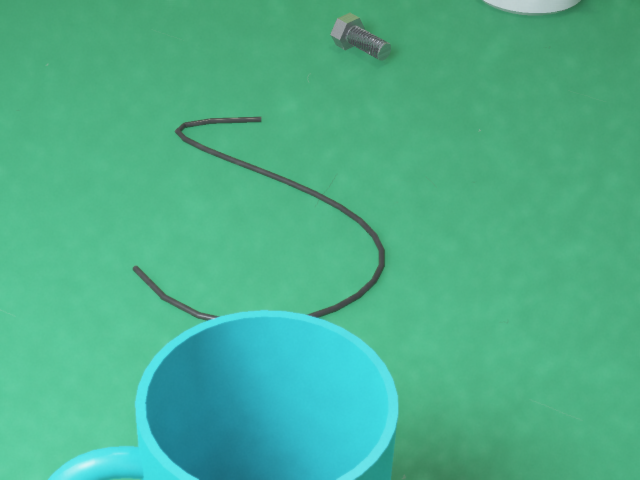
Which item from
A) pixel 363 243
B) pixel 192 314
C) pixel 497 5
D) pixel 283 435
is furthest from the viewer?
pixel 497 5

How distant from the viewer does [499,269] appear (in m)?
0.607

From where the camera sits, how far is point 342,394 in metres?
0.432

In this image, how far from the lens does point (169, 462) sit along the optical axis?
1.216 feet

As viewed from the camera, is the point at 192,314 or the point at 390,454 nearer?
the point at 390,454

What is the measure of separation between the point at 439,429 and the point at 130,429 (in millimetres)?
129

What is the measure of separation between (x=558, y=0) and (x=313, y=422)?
0.438 m

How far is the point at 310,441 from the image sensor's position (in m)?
0.457

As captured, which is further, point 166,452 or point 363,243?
point 363,243

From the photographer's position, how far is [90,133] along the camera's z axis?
68.4 centimetres

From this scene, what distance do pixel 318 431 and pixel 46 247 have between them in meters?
0.216

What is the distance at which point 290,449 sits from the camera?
46.3 cm

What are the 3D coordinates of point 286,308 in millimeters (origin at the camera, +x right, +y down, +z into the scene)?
(-16, 32, 580)

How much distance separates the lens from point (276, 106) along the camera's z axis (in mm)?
711

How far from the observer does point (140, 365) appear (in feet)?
1.798

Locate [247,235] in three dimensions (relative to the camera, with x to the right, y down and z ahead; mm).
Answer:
(-36, -2, 621)

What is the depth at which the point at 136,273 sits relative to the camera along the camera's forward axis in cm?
59.3

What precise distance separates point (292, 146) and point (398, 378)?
181 millimetres

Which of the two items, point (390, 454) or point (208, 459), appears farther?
point (208, 459)

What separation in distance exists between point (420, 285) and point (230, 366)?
183mm

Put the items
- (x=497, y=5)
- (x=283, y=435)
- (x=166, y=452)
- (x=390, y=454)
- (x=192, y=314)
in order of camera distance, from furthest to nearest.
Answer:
1. (x=497, y=5)
2. (x=192, y=314)
3. (x=283, y=435)
4. (x=166, y=452)
5. (x=390, y=454)

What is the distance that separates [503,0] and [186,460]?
453 millimetres

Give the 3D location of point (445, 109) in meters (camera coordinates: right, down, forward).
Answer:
(0.072, -0.075, 0.715)
